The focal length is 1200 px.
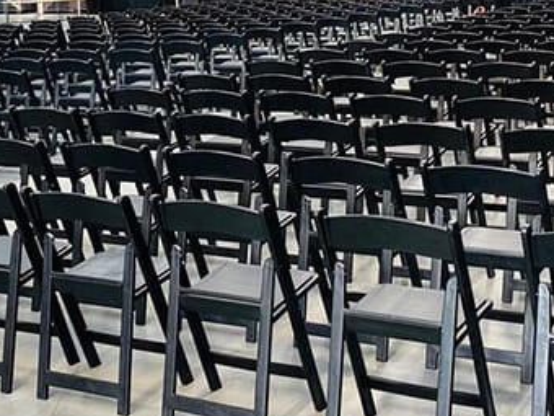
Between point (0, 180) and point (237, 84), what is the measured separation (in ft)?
5.72

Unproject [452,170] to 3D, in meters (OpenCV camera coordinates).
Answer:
(0.62, -0.14, 4.39)

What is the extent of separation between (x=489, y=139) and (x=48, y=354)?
13.3 feet

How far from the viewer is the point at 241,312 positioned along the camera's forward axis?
3.81 m

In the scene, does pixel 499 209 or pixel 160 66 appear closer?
pixel 499 209

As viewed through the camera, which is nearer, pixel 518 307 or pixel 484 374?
pixel 484 374

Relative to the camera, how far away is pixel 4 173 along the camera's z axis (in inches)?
329

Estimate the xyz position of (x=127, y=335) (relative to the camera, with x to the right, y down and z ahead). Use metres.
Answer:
(-0.49, 0.42, 3.94)

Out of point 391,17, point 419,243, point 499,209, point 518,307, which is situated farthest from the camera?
point 391,17

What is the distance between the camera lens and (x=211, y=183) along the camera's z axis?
19.8ft

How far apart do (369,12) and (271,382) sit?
11.5 m

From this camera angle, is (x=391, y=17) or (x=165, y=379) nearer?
(x=165, y=379)

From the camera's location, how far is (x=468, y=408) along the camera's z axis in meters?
4.04

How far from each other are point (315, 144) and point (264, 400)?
3.81 metres

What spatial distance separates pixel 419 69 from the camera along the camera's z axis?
27.2ft

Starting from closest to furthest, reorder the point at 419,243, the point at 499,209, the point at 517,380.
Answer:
the point at 419,243 → the point at 517,380 → the point at 499,209

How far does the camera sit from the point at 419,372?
4.34 meters

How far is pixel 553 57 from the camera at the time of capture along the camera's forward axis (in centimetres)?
897

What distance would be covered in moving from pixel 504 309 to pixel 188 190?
1.55 m

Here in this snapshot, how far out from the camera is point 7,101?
950 centimetres

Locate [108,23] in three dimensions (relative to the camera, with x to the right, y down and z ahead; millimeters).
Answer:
(-1934, -2118, 13567)

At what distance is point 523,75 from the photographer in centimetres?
829

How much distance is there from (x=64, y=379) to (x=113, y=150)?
3.37 ft
